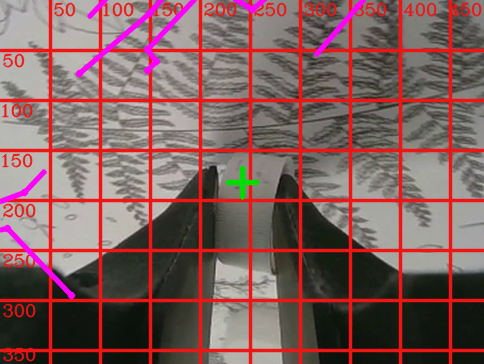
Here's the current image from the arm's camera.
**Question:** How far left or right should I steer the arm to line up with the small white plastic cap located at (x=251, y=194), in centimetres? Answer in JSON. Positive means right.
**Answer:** {"right_cm": 0.2}

